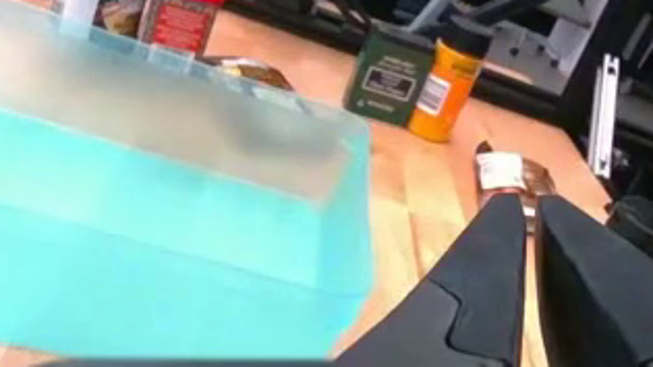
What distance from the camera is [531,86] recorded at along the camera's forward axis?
0.830 meters

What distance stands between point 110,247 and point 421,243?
9.28 inches

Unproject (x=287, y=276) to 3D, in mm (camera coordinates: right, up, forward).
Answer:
(-19, -50, 385)

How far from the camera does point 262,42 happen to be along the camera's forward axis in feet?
2.210

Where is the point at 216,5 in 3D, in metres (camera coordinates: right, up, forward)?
(-0.078, 0.131, 0.506)

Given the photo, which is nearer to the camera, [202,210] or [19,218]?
[19,218]

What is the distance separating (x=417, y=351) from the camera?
0.062 meters

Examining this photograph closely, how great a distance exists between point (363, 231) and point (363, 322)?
70mm

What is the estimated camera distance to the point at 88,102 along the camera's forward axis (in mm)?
442

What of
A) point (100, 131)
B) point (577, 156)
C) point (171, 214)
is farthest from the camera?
point (577, 156)

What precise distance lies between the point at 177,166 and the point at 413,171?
0.193 metres

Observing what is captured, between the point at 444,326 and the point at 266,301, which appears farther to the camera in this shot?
the point at 266,301

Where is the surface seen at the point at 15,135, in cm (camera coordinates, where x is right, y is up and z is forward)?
(-16.9, 2.8, 41.2)

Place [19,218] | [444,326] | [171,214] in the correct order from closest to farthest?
1. [444,326]
2. [19,218]
3. [171,214]

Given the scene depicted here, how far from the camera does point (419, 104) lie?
0.614 metres

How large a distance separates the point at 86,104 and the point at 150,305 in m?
0.195

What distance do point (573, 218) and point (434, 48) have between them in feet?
1.703

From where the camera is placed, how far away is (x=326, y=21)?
77.5 centimetres

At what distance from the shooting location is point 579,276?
0.247 ft

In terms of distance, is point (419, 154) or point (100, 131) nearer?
point (100, 131)

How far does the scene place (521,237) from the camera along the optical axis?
8.6 cm

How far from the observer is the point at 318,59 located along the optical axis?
68.7 cm

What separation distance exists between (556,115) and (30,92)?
58.3 centimetres
